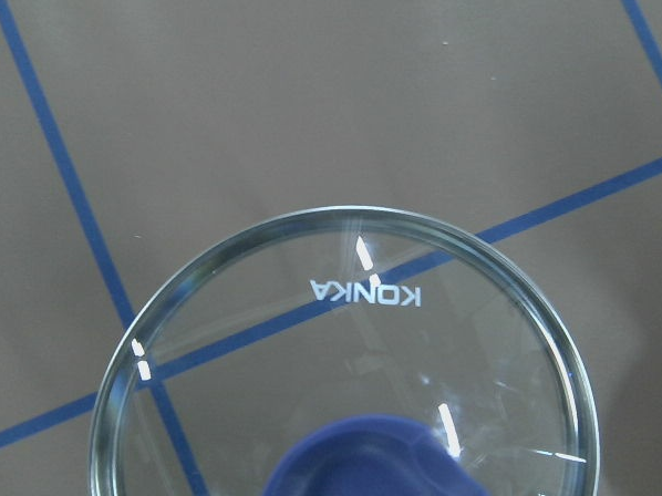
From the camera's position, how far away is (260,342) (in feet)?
1.10

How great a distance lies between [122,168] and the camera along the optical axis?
34.5cm

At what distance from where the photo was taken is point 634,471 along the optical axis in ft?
1.13

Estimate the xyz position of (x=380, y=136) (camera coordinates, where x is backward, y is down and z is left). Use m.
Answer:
(-0.347, -0.075, -0.033)

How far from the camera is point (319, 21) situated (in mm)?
348

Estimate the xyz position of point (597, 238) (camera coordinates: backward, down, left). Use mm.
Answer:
(-347, -6, -180)

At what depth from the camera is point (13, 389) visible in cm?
34.1

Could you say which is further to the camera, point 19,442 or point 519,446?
point 19,442

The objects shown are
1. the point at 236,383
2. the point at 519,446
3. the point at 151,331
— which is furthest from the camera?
the point at 236,383

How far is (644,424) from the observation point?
34.4 cm

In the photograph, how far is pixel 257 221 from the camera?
34.5cm

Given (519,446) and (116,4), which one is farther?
(116,4)

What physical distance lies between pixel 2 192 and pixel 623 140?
0.42 meters

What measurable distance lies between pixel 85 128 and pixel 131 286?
0.11 meters

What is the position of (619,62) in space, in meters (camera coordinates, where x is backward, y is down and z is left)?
(-0.349, -0.127, -0.197)

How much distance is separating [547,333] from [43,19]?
366 mm

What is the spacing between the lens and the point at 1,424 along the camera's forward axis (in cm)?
34.0

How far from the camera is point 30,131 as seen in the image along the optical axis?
13.56 inches

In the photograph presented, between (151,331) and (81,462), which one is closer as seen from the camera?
(151,331)

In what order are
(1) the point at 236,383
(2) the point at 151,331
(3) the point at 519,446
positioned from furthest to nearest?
(1) the point at 236,383 > (3) the point at 519,446 > (2) the point at 151,331

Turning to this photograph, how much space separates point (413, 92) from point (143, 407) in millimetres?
275

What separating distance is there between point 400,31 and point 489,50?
0.204ft

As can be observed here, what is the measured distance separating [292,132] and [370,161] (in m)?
0.06
